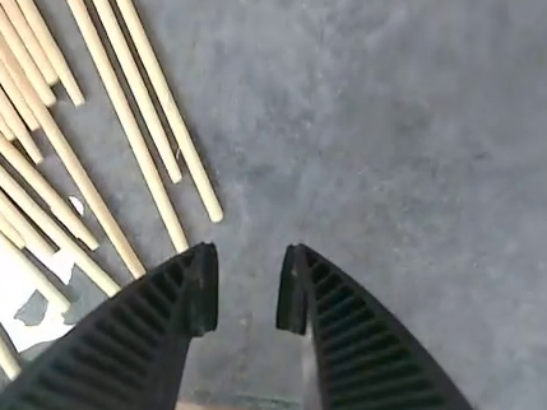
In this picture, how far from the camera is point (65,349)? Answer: Estimated at 95 millimetres.
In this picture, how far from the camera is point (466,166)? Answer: Estimated at 249 millimetres.
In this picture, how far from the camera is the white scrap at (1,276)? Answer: Estimated at 246 millimetres.
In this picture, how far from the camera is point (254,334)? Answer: Estimated at 258 millimetres.
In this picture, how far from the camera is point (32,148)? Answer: Estimated at 234 millimetres.
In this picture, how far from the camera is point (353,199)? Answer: Estimated at 249 millimetres.
